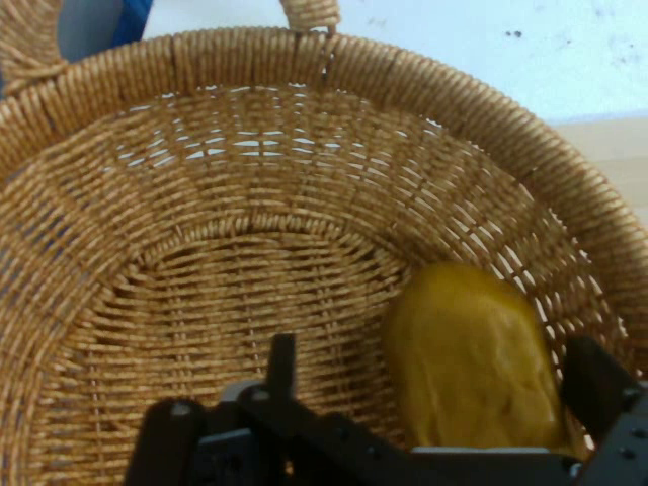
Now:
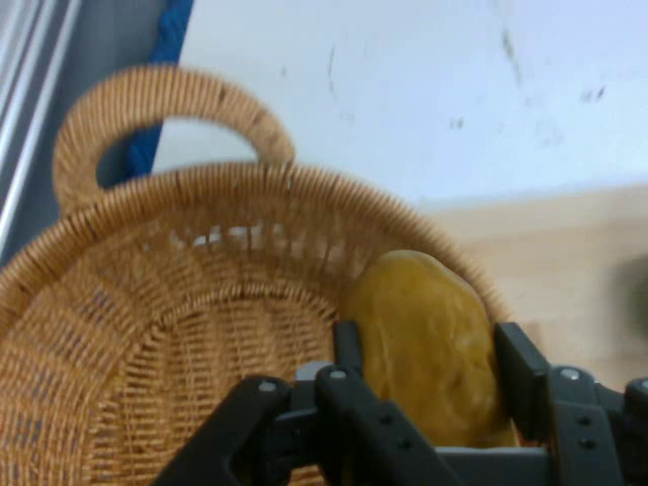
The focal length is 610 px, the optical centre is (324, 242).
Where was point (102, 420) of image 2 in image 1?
[59, 387]
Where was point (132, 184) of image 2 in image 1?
[107, 53]
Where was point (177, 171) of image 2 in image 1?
[174, 36]
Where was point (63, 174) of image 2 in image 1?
[10, 27]
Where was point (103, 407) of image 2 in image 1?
[61, 370]
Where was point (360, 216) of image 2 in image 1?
[422, 113]
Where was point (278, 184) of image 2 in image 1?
[313, 63]
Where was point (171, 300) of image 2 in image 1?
[155, 231]
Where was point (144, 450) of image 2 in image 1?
[116, 427]
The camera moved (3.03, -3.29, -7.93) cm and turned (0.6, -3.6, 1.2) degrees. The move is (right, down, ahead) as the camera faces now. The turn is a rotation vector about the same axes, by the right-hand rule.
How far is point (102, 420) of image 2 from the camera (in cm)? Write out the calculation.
Same point in image 1: (59, 387)
Lens distortion: small
With the camera's turn undone = (59, 387) rotated by (-0.6, 3.6, -1.2) degrees = (106, 395)
Shift in y = 395 - 420 = -25 px
Pixels from centre = 395 - 242 = 153 px
Depth = (focal length * move down - pixels from centre * move ahead) / shift = (610 * (-3.29) - 153 * (-7.93)) / (-25) = (-2006.9 - (-1213.29)) / (-25) = -793.61 / (-25) = 31.7 cm
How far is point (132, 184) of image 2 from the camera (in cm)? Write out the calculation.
Same point in image 1: (107, 53)
Lens distortion: small
With the camera's turn undone = (107, 53) rotated by (-0.6, 3.6, -1.2) degrees = (146, 68)
Shift in y = 68 - 184 = -116 px
Pixels from centre = 68 - 242 = -174 px
Depth = (focal length * move down - pixels from centre * move ahead) / shift = (610 * (-3.29) - (-174) * (-7.93)) / (-116) = (-2006.9 - 1379.82) / (-116) = -3386.72 / (-116) = 29.2 cm
